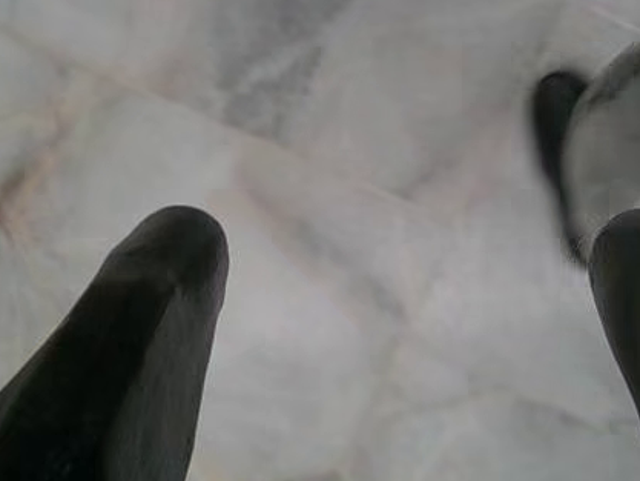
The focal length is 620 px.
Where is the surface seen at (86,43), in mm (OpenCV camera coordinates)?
(-240, -203, 648)

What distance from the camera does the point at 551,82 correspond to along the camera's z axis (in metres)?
0.538

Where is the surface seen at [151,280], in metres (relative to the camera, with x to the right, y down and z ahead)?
(-0.020, 0.005, 0.076)

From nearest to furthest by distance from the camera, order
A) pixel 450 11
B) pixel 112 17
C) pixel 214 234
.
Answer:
pixel 214 234, pixel 450 11, pixel 112 17

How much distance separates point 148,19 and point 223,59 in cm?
8.7

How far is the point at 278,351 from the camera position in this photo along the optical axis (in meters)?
0.695

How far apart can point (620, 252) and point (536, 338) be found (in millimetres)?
560

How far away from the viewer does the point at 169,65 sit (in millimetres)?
630

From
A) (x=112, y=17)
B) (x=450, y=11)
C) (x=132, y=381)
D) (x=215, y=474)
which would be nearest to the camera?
(x=132, y=381)

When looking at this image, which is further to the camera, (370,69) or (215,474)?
(215,474)

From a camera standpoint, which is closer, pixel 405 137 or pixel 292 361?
pixel 405 137

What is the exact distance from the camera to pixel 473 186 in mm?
587

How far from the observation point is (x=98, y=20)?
2.090 feet

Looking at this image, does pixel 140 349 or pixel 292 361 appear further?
pixel 292 361

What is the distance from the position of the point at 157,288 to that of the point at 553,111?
535mm

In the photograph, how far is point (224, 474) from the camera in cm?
76.2

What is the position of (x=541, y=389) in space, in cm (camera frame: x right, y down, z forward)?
(22.8, 15.3, 62.8)

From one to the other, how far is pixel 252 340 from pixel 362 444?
0.170 metres

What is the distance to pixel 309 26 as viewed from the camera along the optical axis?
0.582 meters

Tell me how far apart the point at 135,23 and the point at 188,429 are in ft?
2.024

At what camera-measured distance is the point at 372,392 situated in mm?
679

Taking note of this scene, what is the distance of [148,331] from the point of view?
6.8 cm

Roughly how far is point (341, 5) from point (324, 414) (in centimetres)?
43.4
